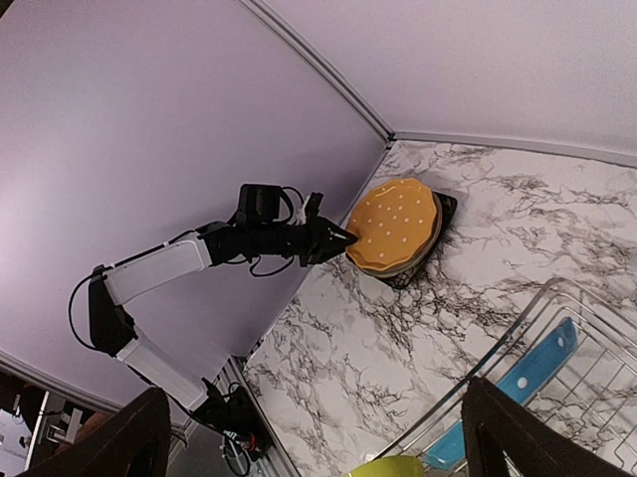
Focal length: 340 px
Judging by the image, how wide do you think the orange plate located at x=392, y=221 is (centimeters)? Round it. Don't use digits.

Nineteen centimetres.

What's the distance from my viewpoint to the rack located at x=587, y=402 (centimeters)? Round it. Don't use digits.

Twenty-seven centimetres.

